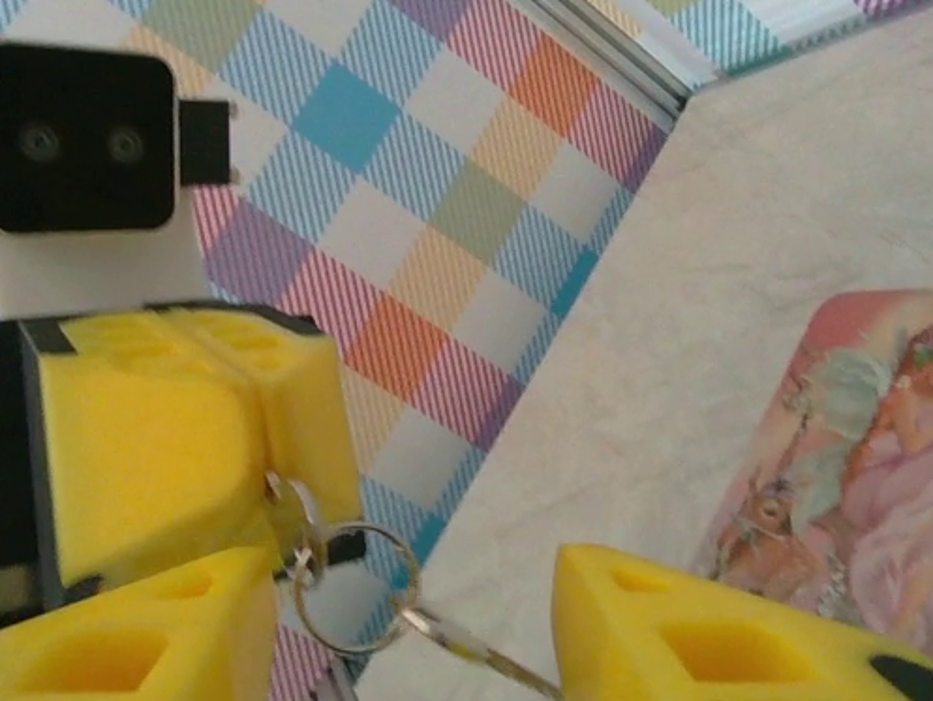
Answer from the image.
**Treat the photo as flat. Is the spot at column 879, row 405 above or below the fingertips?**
above

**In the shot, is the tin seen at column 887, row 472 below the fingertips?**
no

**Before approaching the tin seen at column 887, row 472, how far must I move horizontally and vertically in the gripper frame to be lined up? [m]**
right 0.181 m and down 0.105 m

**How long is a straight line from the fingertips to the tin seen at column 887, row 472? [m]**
0.259 m

